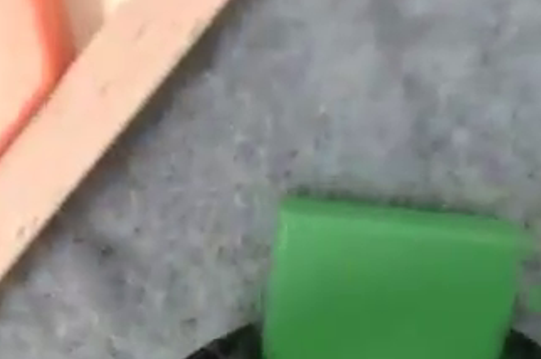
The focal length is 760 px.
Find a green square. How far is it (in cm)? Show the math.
Pixel: (392, 299)
Endpoints: (266, 308), (503, 338)
Span in the image = √((503 - 266)² + (338 - 308)²) = 239 px
Actual span ≈ 3.4 cm
Distance = focal length × actual span / span in the image = 760 × 3.4 / 239 = 10.8 cm
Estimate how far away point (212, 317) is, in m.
0.117
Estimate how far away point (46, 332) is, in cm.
11.8
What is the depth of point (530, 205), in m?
0.113
